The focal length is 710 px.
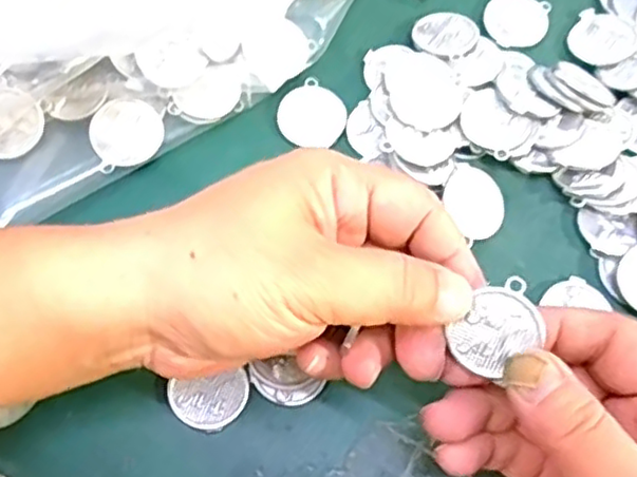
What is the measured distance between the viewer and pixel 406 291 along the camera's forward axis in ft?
0.684

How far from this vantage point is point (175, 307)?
0.198m

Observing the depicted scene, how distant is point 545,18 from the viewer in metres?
0.336

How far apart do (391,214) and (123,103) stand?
0.443 ft

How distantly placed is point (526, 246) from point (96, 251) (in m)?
0.175

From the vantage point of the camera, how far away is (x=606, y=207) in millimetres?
295

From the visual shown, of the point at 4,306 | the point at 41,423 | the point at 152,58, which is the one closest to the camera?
the point at 4,306

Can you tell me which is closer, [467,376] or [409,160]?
[467,376]

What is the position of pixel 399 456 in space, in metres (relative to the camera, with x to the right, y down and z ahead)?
(0.030, 0.080, 0.261)

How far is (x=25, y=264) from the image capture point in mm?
206

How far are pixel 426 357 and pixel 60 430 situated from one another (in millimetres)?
135

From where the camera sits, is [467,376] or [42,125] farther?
[42,125]

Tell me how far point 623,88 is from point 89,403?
0.862 feet

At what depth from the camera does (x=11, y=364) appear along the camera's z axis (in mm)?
211

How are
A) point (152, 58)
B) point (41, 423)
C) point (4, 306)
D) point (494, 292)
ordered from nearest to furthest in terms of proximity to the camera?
point (4, 306) → point (494, 292) → point (41, 423) → point (152, 58)

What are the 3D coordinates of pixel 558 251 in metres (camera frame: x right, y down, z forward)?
(0.099, 0.005, 0.295)

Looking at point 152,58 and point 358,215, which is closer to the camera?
point 358,215

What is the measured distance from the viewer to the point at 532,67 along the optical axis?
1.037 feet

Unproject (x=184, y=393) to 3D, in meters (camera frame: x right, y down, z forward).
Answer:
(-0.050, 0.058, 0.261)

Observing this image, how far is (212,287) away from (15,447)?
11.5 centimetres

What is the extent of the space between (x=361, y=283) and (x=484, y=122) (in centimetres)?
13.0

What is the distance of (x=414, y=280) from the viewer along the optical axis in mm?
211

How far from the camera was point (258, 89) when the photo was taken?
0.308 meters
